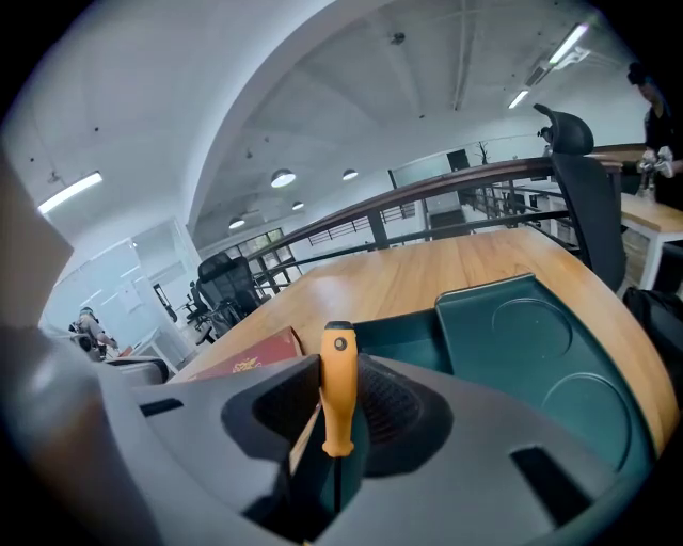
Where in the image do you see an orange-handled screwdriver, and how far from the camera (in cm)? (337, 385), 10 centimeters
